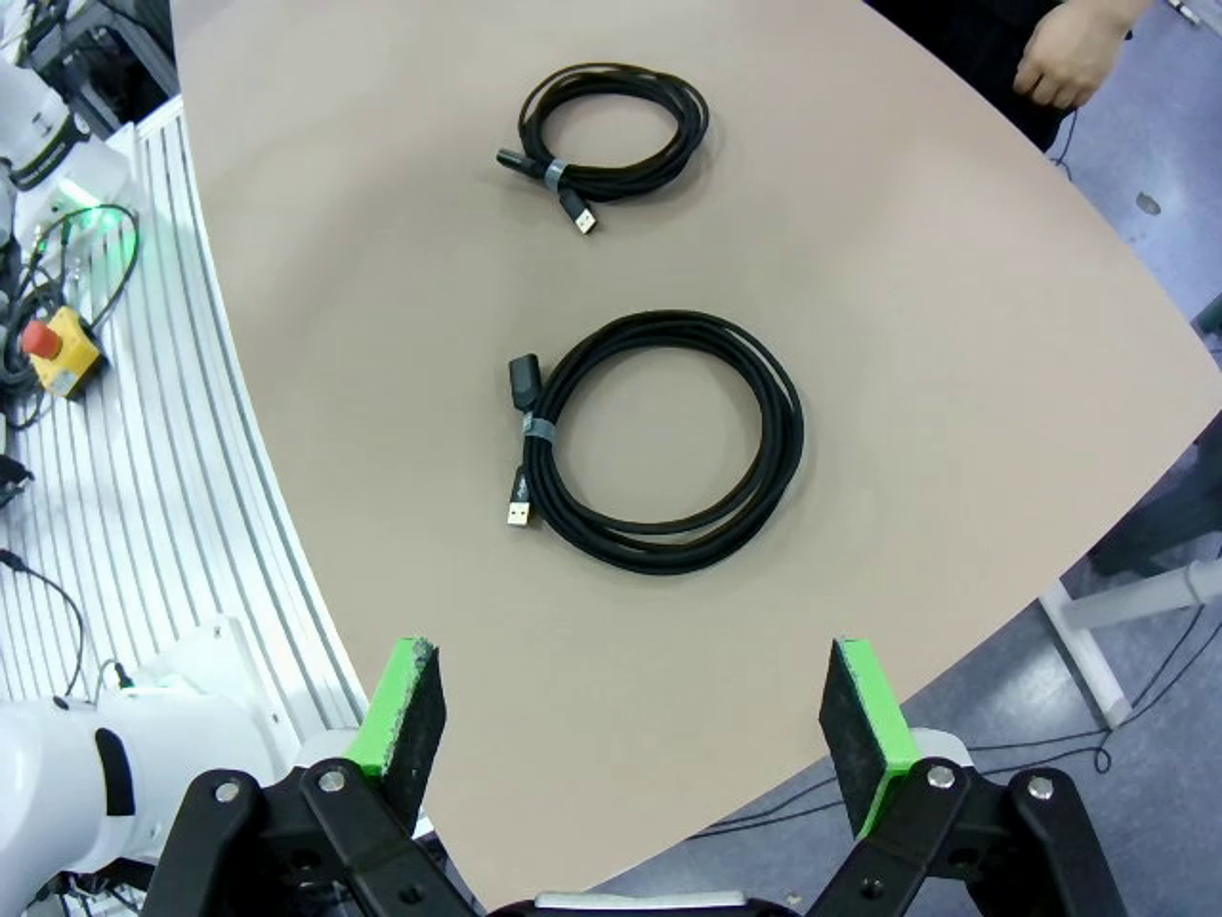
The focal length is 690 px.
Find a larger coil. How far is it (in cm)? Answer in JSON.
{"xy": [659, 446], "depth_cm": 38.7}
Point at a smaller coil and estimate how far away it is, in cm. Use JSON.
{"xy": [610, 128], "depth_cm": 46.1}
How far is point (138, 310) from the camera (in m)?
0.669
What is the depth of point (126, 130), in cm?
78.2
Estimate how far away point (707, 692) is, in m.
0.345
